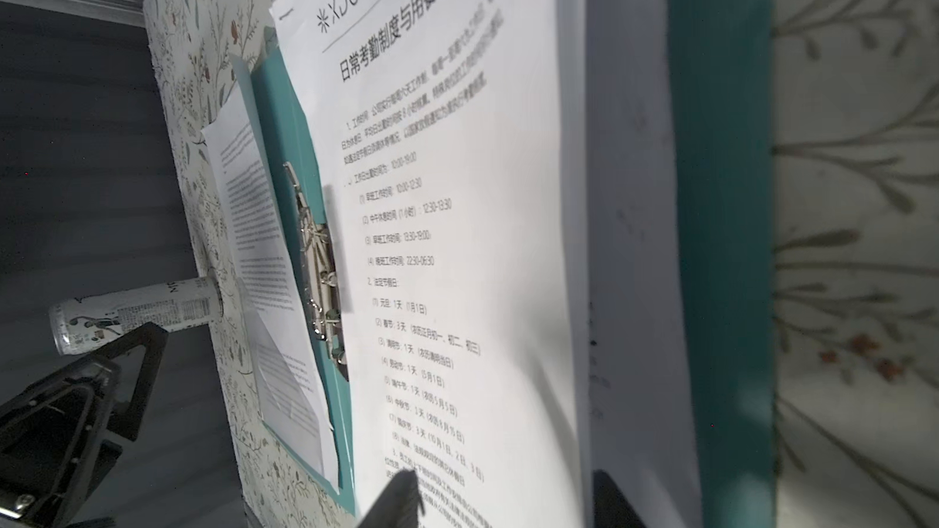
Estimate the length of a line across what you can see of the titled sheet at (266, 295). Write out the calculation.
True size ≈ 30.4 cm
Edge pixels: (222, 106), (307, 464)
Size in the image = √((307 - 222)² + (464 - 106)²) = 368 px
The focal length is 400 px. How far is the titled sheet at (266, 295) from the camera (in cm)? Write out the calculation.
Depth = focal length · true size / size in the image = 400 · 30.4 / 368 = 33.0 cm
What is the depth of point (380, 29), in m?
0.155
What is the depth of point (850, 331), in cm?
7.7
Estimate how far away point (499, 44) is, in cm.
10.5
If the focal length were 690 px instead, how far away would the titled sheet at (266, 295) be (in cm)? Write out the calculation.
Depth = focal length · true size / size in the image = 690 · 30.4 / 368 = 57.0 cm
